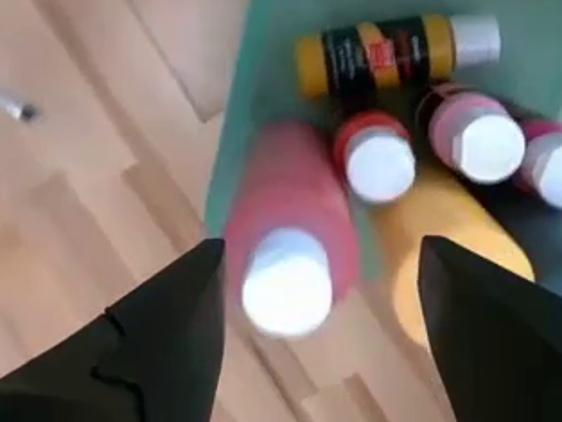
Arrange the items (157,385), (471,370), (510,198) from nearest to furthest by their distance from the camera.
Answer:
(157,385), (471,370), (510,198)

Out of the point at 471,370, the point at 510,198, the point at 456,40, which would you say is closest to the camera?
the point at 471,370

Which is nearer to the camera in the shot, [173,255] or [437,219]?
[437,219]

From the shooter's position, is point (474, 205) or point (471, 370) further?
point (474, 205)

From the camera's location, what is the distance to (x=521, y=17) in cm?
30.1

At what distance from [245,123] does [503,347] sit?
258 mm

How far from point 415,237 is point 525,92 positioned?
0.157m

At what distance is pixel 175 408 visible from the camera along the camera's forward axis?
2.86 inches

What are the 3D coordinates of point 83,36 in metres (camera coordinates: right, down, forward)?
(-0.108, -0.095, 0.313)

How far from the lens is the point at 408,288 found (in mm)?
205

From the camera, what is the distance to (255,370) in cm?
38.0

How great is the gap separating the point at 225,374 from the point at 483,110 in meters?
0.239

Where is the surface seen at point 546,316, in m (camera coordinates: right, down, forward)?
(0.034, 0.013, 0.075)

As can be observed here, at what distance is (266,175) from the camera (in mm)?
225

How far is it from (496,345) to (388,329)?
29.4cm

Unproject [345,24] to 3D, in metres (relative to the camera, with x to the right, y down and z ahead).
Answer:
(0.035, -0.100, 0.306)

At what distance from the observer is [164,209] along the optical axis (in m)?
0.345

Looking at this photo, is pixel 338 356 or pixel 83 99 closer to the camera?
pixel 83 99

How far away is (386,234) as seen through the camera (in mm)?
231

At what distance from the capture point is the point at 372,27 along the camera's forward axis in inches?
11.07

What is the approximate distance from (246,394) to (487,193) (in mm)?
210

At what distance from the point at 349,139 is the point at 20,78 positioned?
0.196m

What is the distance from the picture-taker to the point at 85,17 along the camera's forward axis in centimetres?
30.9
